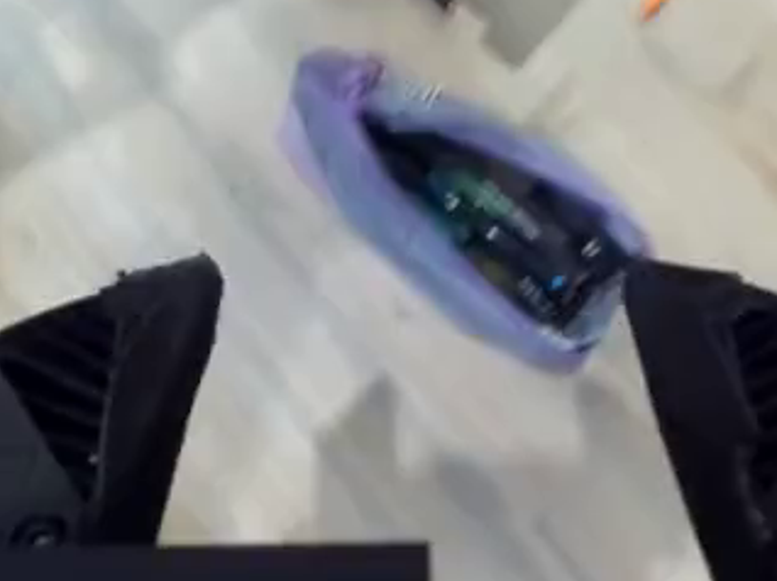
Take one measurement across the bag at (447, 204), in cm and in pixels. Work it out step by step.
Physical size ≈ 10.4 cm
Edges: (406, 280), (495, 117)
Size in pixels = √((495 - 406)² + (280 - 117)²) = 186 px
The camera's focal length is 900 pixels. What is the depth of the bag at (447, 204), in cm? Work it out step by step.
Distance from the camera = focal length × physical size / size in pixels = 900 × 10.4 / 186 = 50.3 cm
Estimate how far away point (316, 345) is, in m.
0.510
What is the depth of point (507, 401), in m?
0.502
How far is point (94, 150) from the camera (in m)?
0.533
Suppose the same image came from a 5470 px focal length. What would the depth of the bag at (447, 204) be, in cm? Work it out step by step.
Distance from the camera = focal length × physical size / size in pixels = 5470 × 10.4 / 186 = 305.8 cm
